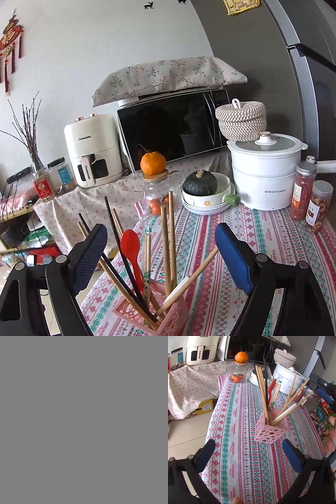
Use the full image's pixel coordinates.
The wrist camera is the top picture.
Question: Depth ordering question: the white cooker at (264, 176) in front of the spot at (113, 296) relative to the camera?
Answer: nope

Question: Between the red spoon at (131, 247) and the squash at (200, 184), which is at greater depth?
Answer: the squash

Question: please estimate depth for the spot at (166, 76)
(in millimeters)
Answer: 519 mm

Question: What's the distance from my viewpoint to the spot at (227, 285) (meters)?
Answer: 0.237 m

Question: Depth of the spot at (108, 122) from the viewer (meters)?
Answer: 0.637 m

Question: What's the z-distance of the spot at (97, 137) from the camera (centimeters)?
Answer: 60.5 cm

